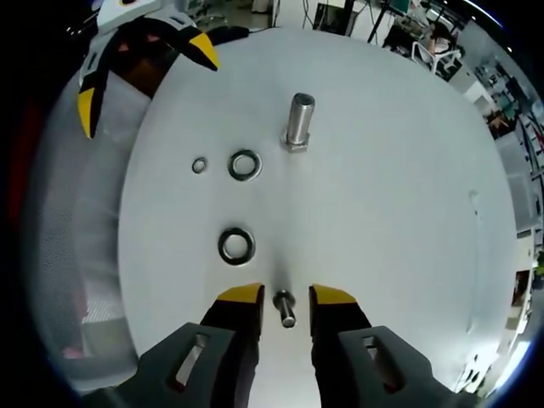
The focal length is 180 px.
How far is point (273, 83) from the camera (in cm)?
21.2
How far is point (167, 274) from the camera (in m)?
0.149
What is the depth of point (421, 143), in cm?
20.6
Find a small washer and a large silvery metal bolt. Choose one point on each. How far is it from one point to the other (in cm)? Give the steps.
Small washer: at (242, 259), depth: about 15.6 cm
Large silvery metal bolt: at (303, 104), depth: about 12.4 cm
Gap in the image plane: about 13.8 cm
Depth gap = 15.6 - 12.4 = 3.2 cm
Total distance = sqrt(gap in the image plane^2 + depth gap^2) = sqrt(13.8^2 + 3.2^2) = 14.2 cm
